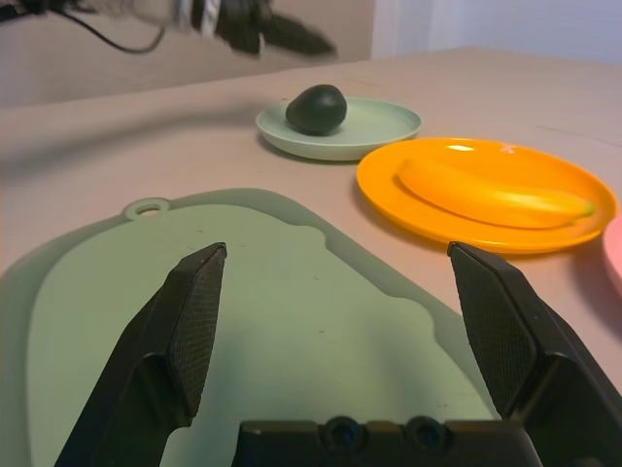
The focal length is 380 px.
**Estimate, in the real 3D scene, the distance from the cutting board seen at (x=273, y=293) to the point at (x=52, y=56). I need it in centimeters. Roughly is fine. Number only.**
76

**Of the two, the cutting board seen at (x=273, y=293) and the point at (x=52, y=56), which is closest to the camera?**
cutting board seen at (x=273, y=293)

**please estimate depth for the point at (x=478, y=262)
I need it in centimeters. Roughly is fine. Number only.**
11

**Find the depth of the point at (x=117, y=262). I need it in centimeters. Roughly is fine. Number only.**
24

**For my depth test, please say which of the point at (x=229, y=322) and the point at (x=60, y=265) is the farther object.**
point at (x=60, y=265)

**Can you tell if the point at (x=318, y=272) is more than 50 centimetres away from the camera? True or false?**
false

